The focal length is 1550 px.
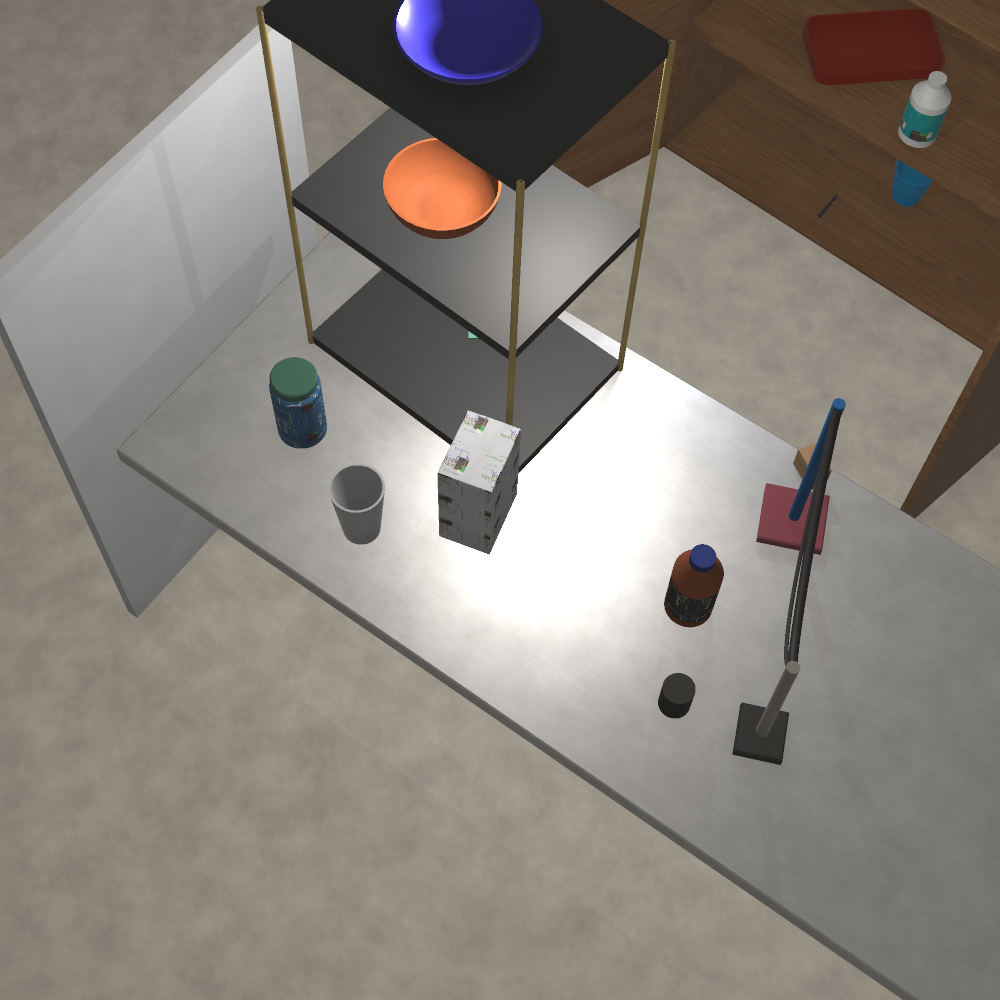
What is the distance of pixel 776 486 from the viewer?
1.957 meters

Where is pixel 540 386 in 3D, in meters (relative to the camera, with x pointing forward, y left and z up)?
(2.018, -0.053, 0.147)

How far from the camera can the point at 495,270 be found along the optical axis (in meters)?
1.752

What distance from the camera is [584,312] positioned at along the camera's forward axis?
291.2 cm

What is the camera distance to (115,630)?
2588mm

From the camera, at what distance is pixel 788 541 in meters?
1.920

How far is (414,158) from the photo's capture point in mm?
1785

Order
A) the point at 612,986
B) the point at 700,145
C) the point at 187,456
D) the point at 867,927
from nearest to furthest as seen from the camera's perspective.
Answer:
the point at 867,927, the point at 187,456, the point at 612,986, the point at 700,145

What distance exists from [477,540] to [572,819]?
72.9 centimetres

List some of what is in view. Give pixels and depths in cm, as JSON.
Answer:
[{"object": "jar", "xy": [298, 402], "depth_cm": 189.0}, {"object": "cup", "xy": [358, 495], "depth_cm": 191.0}]

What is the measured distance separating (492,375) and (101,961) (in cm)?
108.3

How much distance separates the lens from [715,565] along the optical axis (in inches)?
70.54

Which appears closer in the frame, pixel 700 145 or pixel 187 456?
pixel 187 456

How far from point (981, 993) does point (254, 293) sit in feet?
4.549

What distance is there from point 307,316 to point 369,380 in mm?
114

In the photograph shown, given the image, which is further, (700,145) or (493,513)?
(700,145)

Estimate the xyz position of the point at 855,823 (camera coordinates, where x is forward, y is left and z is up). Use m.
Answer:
(1.768, -0.404, -0.368)

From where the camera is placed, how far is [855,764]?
180.1cm
